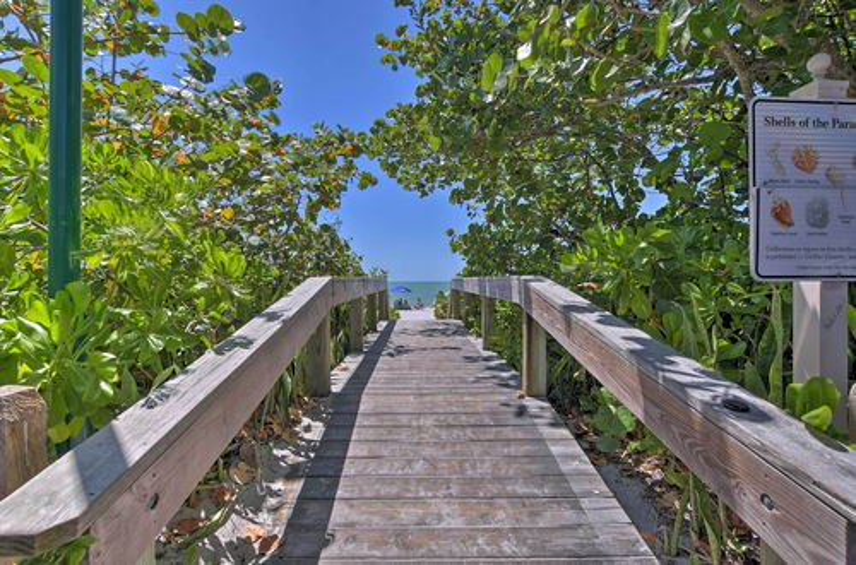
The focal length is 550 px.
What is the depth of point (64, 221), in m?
1.762
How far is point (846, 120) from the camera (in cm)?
177.7
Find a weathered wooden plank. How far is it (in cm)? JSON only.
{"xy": [456, 514], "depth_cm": 253.6}
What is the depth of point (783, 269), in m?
1.780
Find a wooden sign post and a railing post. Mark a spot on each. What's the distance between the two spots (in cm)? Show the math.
Wooden sign post: at (822, 293), depth ~ 177.7 cm
Railing post: at (535, 358), depth ~ 397.2 cm
Offset in the image plane ~ 71.2 cm
Depth offset = 397.2 - 177.7 = 219.5 cm
Straight-line distance = sqrt(offset in the image plane**2 + depth offset**2) = sqrt(71.2**2 + 219.5**2) = 230.8 cm
